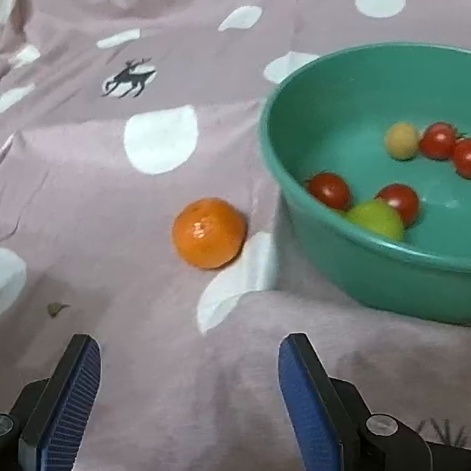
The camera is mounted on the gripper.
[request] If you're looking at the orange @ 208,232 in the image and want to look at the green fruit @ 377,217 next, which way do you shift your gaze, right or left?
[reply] right
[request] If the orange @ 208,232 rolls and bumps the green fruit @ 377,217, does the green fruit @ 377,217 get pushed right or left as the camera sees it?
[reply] right
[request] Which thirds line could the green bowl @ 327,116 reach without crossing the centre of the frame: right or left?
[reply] right
